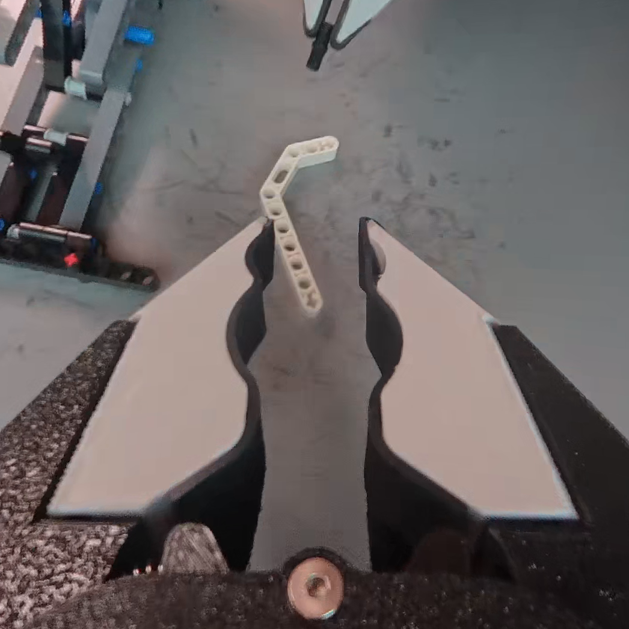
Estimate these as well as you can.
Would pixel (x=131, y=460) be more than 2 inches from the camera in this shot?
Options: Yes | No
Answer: Yes
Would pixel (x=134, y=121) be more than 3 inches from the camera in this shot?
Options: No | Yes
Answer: Yes
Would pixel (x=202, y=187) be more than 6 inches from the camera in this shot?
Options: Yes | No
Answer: Yes
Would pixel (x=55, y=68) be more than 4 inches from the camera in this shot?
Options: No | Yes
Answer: Yes
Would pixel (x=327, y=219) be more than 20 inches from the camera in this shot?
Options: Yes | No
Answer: No
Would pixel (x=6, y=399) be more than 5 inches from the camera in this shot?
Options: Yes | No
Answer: Yes
